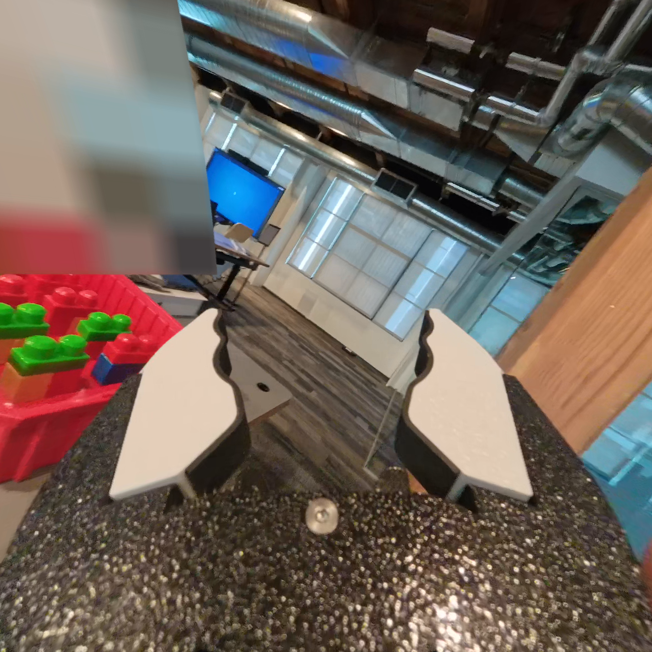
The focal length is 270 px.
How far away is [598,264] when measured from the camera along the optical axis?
51.2 centimetres

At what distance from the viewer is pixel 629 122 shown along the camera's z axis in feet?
4.543

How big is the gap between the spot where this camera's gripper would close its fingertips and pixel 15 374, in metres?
0.401

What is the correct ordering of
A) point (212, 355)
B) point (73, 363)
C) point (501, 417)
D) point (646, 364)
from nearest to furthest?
point (501, 417), point (212, 355), point (73, 363), point (646, 364)

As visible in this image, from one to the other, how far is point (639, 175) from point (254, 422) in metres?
2.460

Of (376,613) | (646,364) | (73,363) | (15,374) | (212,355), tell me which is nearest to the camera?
(376,613)

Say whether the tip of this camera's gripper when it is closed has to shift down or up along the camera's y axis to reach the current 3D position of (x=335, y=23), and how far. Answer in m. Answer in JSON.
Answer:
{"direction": "up", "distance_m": 2.811}

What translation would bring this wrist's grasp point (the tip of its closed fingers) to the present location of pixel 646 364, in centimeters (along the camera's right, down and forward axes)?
(56.0, 7.6, 33.5)

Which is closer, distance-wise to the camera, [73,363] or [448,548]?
[448,548]

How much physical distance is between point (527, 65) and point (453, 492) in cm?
292.3

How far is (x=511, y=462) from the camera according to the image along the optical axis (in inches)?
2.42

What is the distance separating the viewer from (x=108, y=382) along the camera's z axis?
1.380 ft

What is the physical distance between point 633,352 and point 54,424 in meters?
0.831

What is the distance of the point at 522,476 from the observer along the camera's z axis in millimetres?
59

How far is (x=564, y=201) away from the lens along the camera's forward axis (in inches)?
76.57

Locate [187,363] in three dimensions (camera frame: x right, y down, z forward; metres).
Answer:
(-0.045, 0.012, 0.088)

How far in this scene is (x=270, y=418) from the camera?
2.019 metres

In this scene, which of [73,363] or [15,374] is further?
[73,363]

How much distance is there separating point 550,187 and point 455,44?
1.841m

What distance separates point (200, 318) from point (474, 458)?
4.09 inches

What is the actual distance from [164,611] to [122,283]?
0.628 meters

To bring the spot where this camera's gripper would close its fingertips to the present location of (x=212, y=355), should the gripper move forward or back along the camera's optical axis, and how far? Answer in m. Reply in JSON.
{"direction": "back", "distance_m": 0.051}

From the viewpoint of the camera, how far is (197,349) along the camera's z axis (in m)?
0.095

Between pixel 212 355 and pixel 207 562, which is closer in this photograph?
pixel 207 562

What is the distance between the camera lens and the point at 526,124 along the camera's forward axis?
211.2 cm

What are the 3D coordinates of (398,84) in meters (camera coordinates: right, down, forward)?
(0.650, -2.176, 2.464)

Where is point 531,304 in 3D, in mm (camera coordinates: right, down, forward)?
(3389, -355, 4501)
